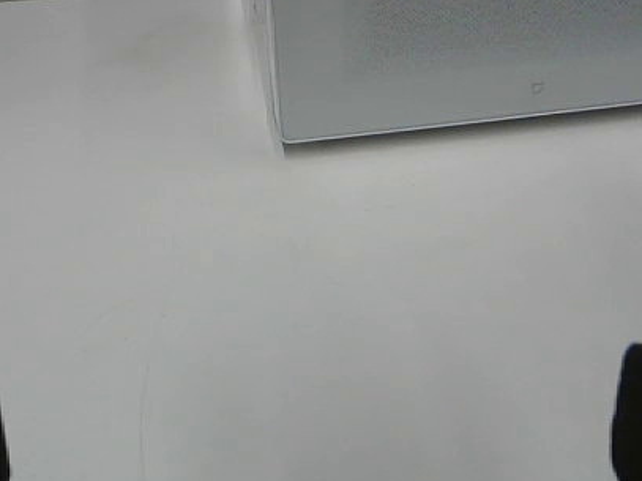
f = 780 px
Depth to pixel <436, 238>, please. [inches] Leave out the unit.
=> 19
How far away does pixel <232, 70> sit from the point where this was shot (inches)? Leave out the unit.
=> 24
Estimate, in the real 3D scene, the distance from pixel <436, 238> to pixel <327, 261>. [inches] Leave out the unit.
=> 3
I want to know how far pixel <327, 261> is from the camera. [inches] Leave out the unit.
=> 19
